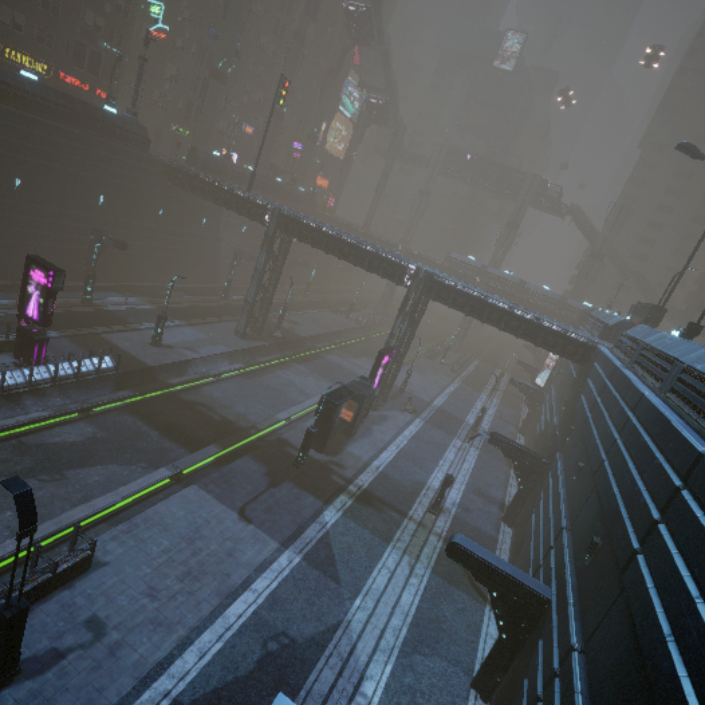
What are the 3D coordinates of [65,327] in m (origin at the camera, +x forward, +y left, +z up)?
(29.81, 19.15, 1.68)

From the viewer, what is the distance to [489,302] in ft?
96.1

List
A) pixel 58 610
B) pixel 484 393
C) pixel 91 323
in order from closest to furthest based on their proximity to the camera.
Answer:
1. pixel 58 610
2. pixel 91 323
3. pixel 484 393

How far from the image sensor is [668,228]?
72.7 m

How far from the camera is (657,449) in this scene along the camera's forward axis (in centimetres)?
1155

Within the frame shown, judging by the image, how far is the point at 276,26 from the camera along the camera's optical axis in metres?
57.6

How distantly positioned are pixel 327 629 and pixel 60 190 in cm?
3571

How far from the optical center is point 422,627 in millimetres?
17170

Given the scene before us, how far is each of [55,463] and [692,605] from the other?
2320cm

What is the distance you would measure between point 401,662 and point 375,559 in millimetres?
4621

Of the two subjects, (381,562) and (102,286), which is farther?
(102,286)

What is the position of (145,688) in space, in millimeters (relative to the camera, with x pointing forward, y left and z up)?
(12336, 5679, -9270)

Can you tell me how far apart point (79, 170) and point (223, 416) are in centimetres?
2293

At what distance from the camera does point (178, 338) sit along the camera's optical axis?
34703 mm

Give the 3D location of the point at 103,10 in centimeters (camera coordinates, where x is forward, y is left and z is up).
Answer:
(3918, 2213, 3066)

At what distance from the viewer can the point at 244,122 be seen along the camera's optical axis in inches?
2366

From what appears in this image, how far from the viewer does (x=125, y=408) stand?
25.7 metres

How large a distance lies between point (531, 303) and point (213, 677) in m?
58.3

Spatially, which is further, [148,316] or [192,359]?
[148,316]

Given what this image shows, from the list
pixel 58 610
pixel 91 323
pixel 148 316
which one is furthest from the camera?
pixel 148 316

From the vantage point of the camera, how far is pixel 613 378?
765 inches

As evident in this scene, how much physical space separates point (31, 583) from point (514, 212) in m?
73.1

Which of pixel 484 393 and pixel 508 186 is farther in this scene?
pixel 508 186
